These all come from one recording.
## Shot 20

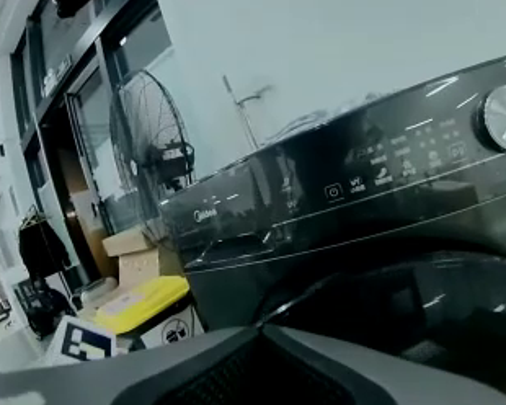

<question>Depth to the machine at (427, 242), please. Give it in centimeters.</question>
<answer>23cm from the camera.</answer>
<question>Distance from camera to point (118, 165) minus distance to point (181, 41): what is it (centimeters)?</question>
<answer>Approximately 82cm.</answer>
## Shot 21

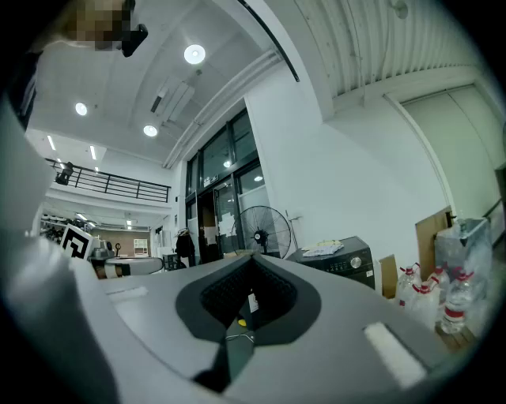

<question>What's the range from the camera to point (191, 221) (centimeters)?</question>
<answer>Roughly 382cm.</answer>
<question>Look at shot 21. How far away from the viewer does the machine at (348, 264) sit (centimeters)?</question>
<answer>54cm.</answer>
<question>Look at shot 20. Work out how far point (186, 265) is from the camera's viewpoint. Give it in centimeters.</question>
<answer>About 42cm from the camera.</answer>
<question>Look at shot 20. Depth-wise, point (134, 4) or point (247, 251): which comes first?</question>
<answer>Point (247, 251) is nearer.</answer>
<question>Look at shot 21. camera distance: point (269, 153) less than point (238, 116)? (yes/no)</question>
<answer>yes</answer>
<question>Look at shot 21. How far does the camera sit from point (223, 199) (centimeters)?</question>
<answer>About 296cm from the camera.</answer>
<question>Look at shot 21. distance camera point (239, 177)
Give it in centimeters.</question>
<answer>Looks like 283cm.</answer>
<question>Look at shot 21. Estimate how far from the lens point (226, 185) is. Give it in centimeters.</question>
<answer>That's 293cm.</answer>
